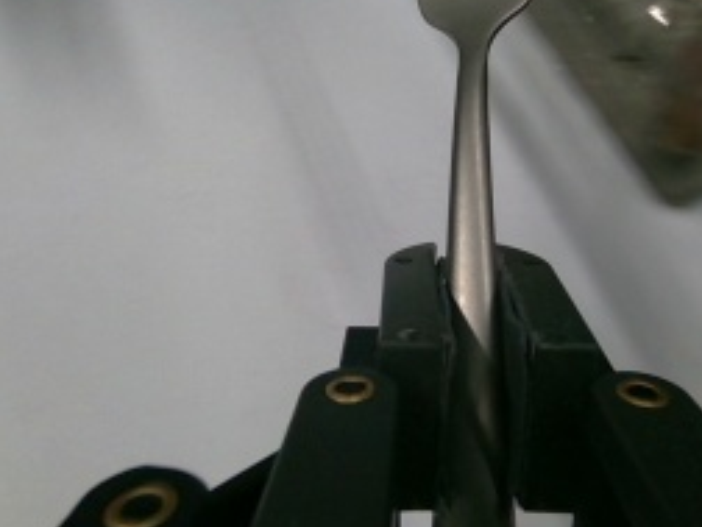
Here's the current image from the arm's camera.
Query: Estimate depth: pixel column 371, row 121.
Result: From where the picture was taken, pixel column 371, row 121 is about 21.0 centimeters away.
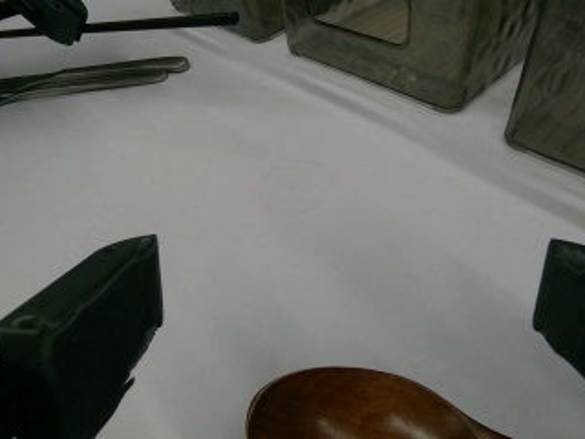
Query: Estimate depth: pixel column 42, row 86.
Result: From where the picture was taken, pixel column 42, row 86 is about 32.3 centimeters away.
